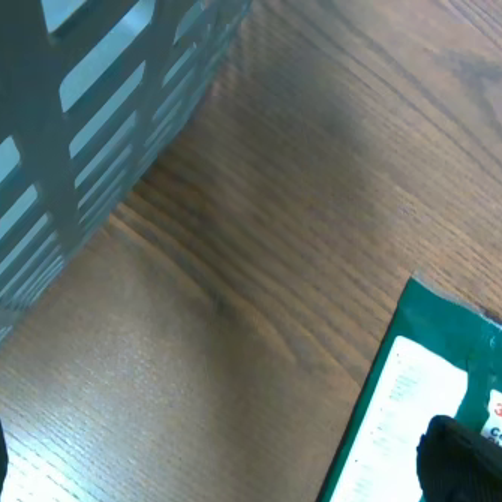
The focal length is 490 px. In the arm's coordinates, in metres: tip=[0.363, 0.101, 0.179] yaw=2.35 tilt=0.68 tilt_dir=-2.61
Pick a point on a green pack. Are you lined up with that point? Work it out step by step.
Green pack: at (456, 369)
Spot straight below the gripper: (141, 394)
Gap right in the image ≈ 0.196 m
Gap up in the image ≈ 0.015 m
Image right, in the arm's axes = (cos(yaw), sin(yaw)) = (cos(2.35), sin(2.35)) = (-0.703, 0.711)
Image up, in the arm's axes = (-sin(yaw), cos(yaw)) = (-0.711, -0.703)
Move = gap right × image right + gap up × image up = 0.196 × (-0.703, 0.711) + 0.015 × (-0.711, -0.703) = (-0.148, 0.129) m
Goal = tip + move = (0.363, 0.101) + (-0.148, 0.129) = (0.215, 0.230) m
Distance to move = √((-0.148)² + 0.129²) = 0.196 m
Lined up (within 0.02 m)? 0.196 ≥ 0.02, so no
